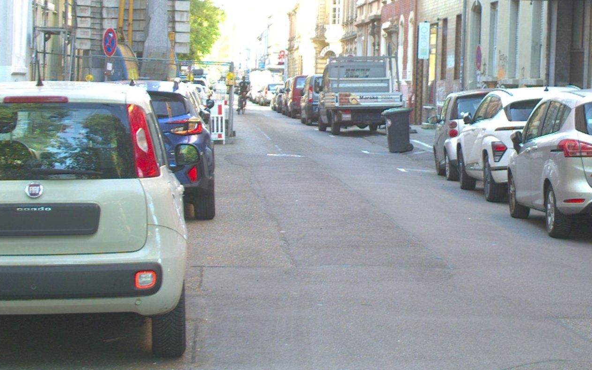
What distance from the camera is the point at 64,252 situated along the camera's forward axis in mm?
8436

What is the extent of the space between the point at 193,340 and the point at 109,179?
39.4 inches

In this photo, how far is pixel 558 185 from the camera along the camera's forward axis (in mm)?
17346

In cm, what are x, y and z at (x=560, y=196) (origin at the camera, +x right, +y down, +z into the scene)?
(290, 12, 1760)

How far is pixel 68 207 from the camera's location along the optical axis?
8.49 m

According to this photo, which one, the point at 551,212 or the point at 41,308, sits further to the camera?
the point at 551,212

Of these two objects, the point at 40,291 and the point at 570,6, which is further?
the point at 570,6

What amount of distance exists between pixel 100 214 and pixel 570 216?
933 centimetres

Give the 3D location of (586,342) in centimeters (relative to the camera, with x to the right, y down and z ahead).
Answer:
(182, 98, 1006)

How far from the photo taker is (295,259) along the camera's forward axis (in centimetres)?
1426

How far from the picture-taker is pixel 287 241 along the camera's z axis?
15724 mm

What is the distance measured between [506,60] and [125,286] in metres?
36.4

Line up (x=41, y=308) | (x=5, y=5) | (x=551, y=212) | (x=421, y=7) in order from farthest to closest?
1. (x=421, y=7)
2. (x=5, y=5)
3. (x=551, y=212)
4. (x=41, y=308)

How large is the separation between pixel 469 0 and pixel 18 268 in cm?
4270

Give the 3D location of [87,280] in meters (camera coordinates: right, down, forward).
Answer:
(-1.09, 0.50, 8.43)

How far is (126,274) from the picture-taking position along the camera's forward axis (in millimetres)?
8478

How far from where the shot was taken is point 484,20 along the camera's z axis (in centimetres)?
4762

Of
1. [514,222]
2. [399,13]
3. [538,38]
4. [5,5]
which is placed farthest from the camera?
[399,13]

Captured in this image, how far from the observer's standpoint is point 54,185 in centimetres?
852

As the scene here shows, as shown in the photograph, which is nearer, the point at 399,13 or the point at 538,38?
the point at 538,38

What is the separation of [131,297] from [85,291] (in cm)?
24

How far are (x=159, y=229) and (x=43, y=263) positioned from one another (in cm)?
64

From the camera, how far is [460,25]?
52.9 meters
